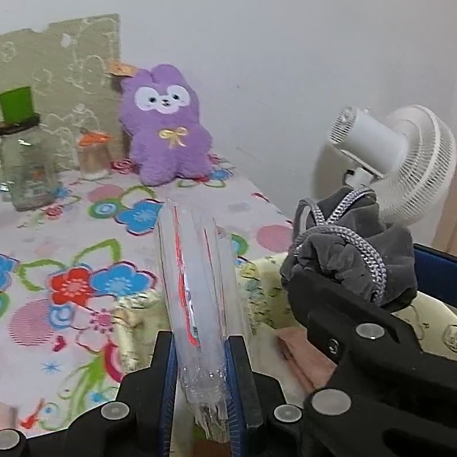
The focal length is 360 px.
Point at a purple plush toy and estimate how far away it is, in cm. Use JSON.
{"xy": [158, 112], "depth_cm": 53.7}
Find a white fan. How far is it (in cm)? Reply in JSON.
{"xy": [403, 156], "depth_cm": 63.3}
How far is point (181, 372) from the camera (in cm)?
10.7
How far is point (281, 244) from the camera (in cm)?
42.0
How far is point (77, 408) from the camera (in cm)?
25.2
